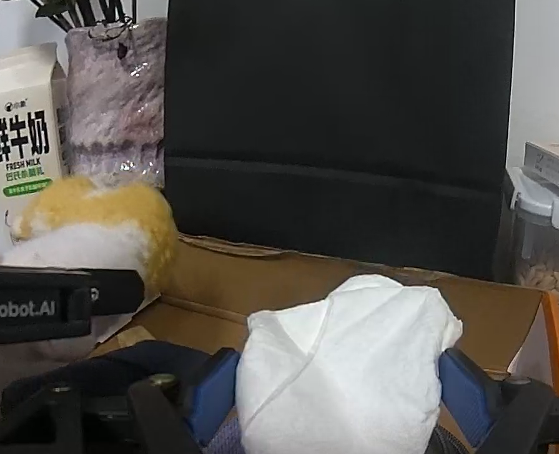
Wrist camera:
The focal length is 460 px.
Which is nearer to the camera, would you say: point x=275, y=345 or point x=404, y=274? Point x=275, y=345.
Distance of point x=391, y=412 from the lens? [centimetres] 11.7 cm.
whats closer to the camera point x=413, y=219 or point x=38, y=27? Point x=413, y=219.
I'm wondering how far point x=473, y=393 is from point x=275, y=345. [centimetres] 5.8 cm.
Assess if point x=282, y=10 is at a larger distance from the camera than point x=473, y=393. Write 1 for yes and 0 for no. 1
